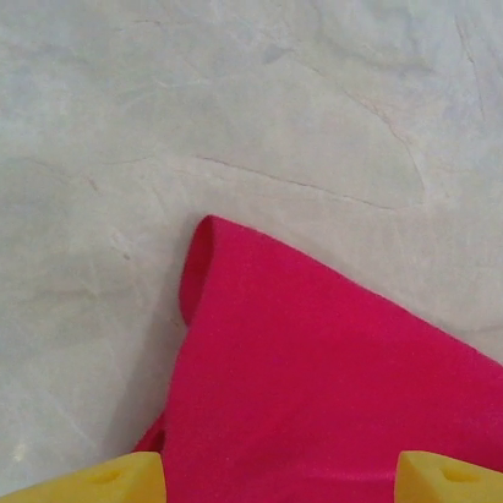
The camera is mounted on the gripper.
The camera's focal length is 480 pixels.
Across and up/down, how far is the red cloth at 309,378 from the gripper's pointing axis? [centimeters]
Right 1.4 cm, then down 5.6 cm
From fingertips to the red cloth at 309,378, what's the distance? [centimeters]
About 12.5 cm
